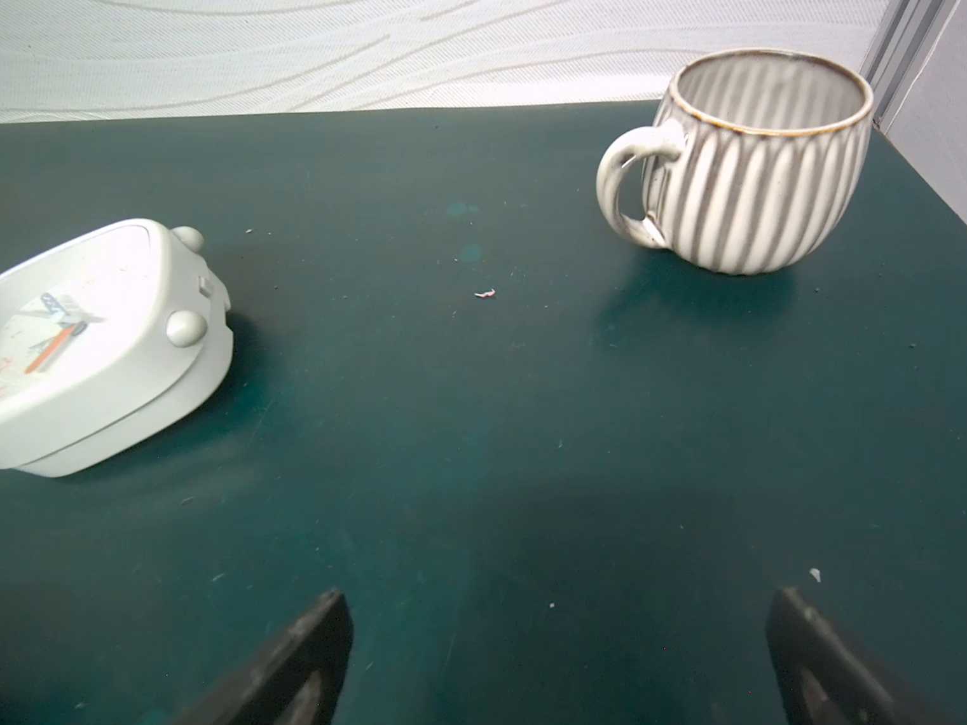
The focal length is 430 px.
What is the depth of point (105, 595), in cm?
15.5
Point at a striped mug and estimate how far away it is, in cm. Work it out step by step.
Position in the image: (752, 147)
Edge pixels: (654, 123), (852, 194)
Apparent size = sqrt((852 - 654)^2 + (194 - 123)^2) = 210 px
Actual size ≈ 9.9 cm
Depth = focal length * actual size / apparent size = 430 * 9.9 / 210 = 20.3 cm
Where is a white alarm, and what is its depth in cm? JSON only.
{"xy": [87, 348], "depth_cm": 17.3}
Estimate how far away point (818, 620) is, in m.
0.079
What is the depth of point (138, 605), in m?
0.153
